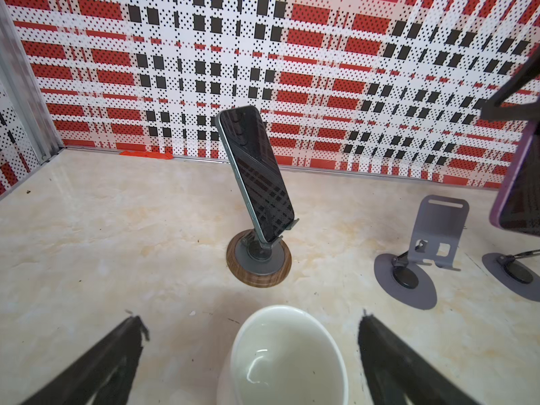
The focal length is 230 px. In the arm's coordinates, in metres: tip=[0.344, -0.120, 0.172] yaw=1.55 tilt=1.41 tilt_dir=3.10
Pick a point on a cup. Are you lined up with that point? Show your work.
Cup: pixel (273, 333)
Where the gripper would land if lowered vertically: (234, 393)
Offset right in the picture ≈ 0.033 m
Offset up in the picture ≈ 0.046 m
Picture right, in the arm's axes = (cos(yaw), sin(yaw)) = (cos(1.55), sin(1.55)) = (0.021, 1.000)
Picture up, in the arm's axes = (-sin(yaw), cos(yaw)) = (-1.000, 0.021)
Move = offset right * picture right + offset up * picture up = 0.033 * (0.021, 1.000) + 0.046 * (-1.000, 0.021) = (-0.045, 0.034) m
New position = tip + move = (0.344, -0.120) + (-0.045, 0.034) = (0.299, -0.086) m
Distance to move = sqrt((-0.045)^2 + 0.034^2) = 0.056 m
Lined up (within 0.02 m)? 0.056 >= 0.02, so no
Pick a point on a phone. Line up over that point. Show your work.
Phone: pixel (239, 123)
Where the gripper would land if lowered vertically: (234, 393)
Offset right in the picture ≈ -0.011 m (measured in the arm's xy plane; from this camera angle, the point appears right of the landing spot)
Offset up in the picture ≈ 0.204 m
Picture right, in the arm's axes = (cos(yaw), sin(yaw)) = (cos(1.55), sin(1.55)) = (0.021, 1.000)
Picture up, in the arm's axes = (-sin(yaw), cos(yaw)) = (-1.000, 0.021)
Move = offset right * picture right + offset up * picture up = -0.011 * (0.021, 1.000) + 0.204 * (-1.000, 0.021) = (-0.204, -0.007) m
New position = tip + move = (0.344, -0.120) + (-0.204, -0.007) = (0.140, -0.127) m
Distance to move = sqrt((-0.204)^2 + (-0.007)^2) = 0.204 m
Lined up before the move (within 0.02 m)? 0.204 >= 0.02, so no
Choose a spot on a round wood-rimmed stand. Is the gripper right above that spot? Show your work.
Round wood-rimmed stand: pixel (260, 266)
Where the gripper would land if lowered vertically: (234, 393)
Offset right in the picture ≈ 0.033 m
Offset up in the picture ≈ 0.151 m
Picture right, in the arm's axes = (cos(yaw), sin(yaw)) = (cos(1.55), sin(1.55)) = (0.021, 1.000)
Picture up, in the arm's axes = (-sin(yaw), cos(yaw)) = (-1.000, 0.021)
Move = offset right * picture right + offset up * picture up = 0.033 * (0.021, 1.000) + 0.151 * (-1.000, 0.021) = (-0.150, 0.036) m
New position = tip + move = (0.344, -0.120) + (-0.150, 0.036) = (0.194, -0.084) m
Distance to move = sqrt((-0.150)^2 + 0.036^2) = 0.154 m
Lined up (within 0.02 m)? 0.154 >= 0.02, so no
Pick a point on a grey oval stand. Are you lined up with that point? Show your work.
Grey oval stand: pixel (404, 280)
Where the gripper would land if lowered vertically: (234, 393)
Offset right in the picture ≈ 0.241 m
Offset up in the picture ≈ 0.151 m
Picture right, in the arm's axes = (cos(yaw), sin(yaw)) = (cos(1.55), sin(1.55)) = (0.021, 1.000)
Picture up, in the arm's axes = (-sin(yaw), cos(yaw)) = (-1.000, 0.021)
Move = offset right * picture right + offset up * picture up = 0.241 * (0.021, 1.000) + 0.151 * (-1.000, 0.021) = (-0.146, 0.244) m
New position = tip + move = (0.344, -0.120) + (-0.146, 0.244) = (0.198, 0.124) m
Distance to move = sqrt((-0.146)^2 + 0.244^2) = 0.284 m
Lined up (within 0.02 m)? 0.284 >= 0.02, so no
